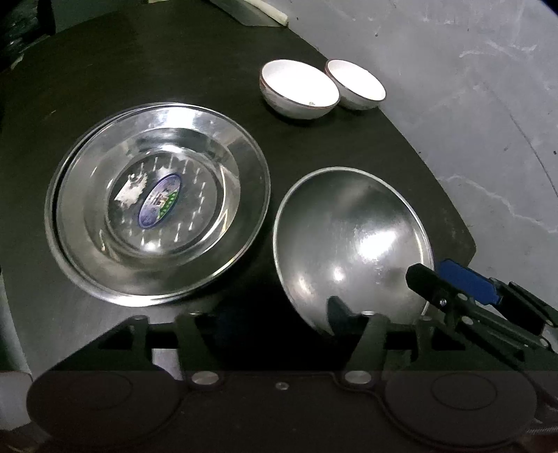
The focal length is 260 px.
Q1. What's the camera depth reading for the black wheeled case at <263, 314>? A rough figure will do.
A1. I don't see a black wheeled case.

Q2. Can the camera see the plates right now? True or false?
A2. True.

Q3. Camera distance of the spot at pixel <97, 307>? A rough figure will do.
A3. Roughly 14 centimeters.

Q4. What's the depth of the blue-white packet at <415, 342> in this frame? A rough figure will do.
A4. I don't see the blue-white packet anywhere in the frame.

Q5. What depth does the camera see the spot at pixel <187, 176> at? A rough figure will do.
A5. Roughly 19 centimeters.

